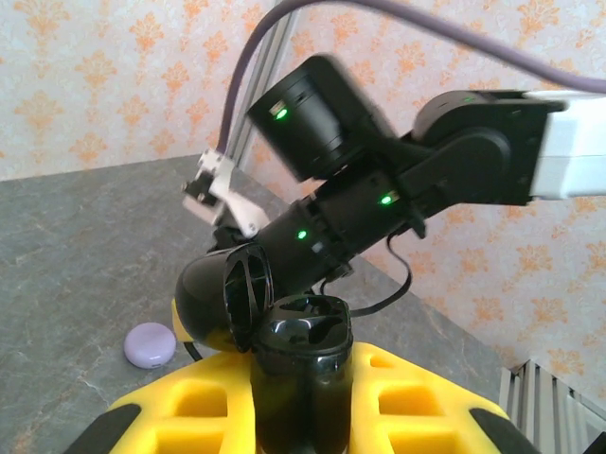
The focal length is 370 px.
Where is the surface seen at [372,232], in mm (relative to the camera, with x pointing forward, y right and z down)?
(246, 49, 3)

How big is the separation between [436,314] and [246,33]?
63.0 cm

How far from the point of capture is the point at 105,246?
480 mm

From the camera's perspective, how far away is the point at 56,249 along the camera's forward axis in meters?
0.444

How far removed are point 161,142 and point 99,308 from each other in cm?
39.0

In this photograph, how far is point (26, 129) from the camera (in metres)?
0.496

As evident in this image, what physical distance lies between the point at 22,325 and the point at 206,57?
0.518 metres

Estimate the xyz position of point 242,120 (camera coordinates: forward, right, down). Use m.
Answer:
(0.823, -0.123, -0.237)

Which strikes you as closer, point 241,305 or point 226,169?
point 241,305

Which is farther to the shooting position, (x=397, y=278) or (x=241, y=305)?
(x=397, y=278)

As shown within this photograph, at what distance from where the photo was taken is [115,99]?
1.887ft

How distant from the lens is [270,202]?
2.463 feet

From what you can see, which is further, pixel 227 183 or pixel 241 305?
pixel 227 183

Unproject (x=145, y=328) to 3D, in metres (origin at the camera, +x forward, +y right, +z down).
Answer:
(0.382, -0.158, 0.104)

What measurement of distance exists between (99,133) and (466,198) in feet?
1.882

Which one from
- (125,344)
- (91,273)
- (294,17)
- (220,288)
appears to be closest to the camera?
(220,288)

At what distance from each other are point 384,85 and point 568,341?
1.778 feet

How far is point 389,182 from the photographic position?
0.234 meters

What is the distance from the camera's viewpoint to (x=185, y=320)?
0.237 ft

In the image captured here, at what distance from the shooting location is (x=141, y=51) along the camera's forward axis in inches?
22.21

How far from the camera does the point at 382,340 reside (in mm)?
543

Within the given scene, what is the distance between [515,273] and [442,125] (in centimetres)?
53.9

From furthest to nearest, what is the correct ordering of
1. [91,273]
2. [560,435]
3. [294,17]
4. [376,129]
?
[294,17] → [560,435] → [91,273] → [376,129]
